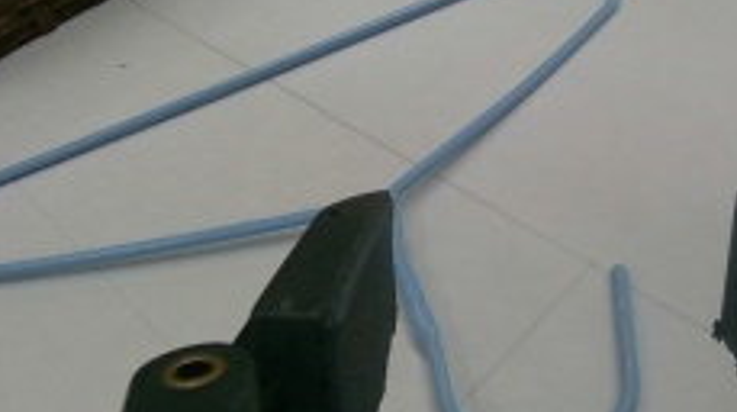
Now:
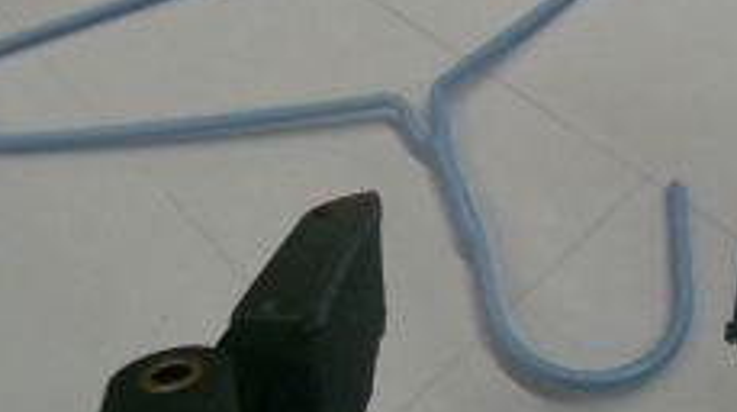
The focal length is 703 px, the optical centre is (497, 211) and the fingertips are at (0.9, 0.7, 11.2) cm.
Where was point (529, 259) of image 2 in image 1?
[481, 351]
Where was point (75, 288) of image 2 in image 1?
[46, 410]
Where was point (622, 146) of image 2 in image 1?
[567, 236]
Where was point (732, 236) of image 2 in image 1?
[674, 314]
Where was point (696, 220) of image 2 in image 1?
[640, 300]
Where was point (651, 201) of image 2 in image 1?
[596, 286]
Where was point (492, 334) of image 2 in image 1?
out of view
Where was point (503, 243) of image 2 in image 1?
[456, 337]
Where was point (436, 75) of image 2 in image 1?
[391, 182]
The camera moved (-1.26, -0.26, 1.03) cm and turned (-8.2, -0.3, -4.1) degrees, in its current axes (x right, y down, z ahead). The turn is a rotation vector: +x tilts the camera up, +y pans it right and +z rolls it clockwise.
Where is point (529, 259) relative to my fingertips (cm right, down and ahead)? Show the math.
In image 1: (481, 351)
Lens distortion: small
Corrected for the turn = (481, 351) rotated by (8.2, 0.3, 4.1) degrees = (479, 247)
Disparity in x = 479 - 529 = -50 px
Pixels from centre = 479 - 497 = -18 px
Depth = (focal length × move right - pixels from centre × move ahead) / disparity = (703 × (-1.26) - (-18) × 1.03) / (-50) = (-885.78 - (-18.54)) / (-50) = -867.24 / (-50) = 17.3 cm
Right of the camera = (x - centre x) × depth / focal length = (529 - 497) × 17.3 / 703 = 0.8 cm
Down from the camera = (y - centre y) × depth / focal length = (259 - 211) × 17.3 / 703 = 1.2 cm
Offset = (right, down, depth) - fingertips = (0.8, 1.2, 17.3) - (0.9, 0.7, 11.2) = (-0.1, 0.5, 6.1) cm
Between the fingers? no
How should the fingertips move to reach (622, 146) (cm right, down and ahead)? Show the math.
In image 1: (567, 236)
Lens distortion: small
Corrected for the turn = (567, 236) rotated by (8.2, 0.3, 4.1) degrees = (573, 140)
Disparity in x = 573 - 622 = -49 px
Pixels from centre = 573 - 497 = 76 px
Depth = (focal length × move right - pixels from centre × move ahead) / disparity = (703 × (-1.26) - 76 × 1.03) / (-49) = (-885.78 - 78.28) / (-49) = -964.06 / (-49) = 19.7 cm
Right of the camera = (x - centre x) × depth / focal length = (622 - 497) × 19.7 / 703 = 3.5 cm
Down from the camera = (y - centre y) × depth / focal length = (146 - 211) × 19.7 / 703 = -1.8 cm
Offset = (right, down, depth) - fingertips = (3.5, -1.8, 19.7) - (0.9, 0.7, 11.2) = (2.6, -2.5, 8.5) cm
Between the fingers? no
